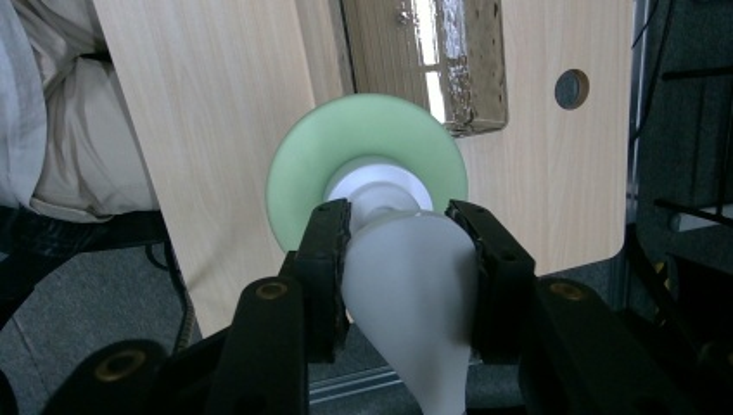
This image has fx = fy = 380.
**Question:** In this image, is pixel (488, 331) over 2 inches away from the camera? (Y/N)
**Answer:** Y.

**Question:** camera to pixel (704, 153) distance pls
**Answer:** 50.4 inches.

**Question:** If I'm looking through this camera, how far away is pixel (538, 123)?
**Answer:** 18.7 inches.

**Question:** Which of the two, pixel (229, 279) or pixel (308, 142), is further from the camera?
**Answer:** Pixel (229, 279).

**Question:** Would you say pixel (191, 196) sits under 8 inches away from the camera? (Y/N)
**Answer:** N.

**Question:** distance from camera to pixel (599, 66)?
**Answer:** 18.6 inches.

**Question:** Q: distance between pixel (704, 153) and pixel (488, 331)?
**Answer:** 65.6 inches.

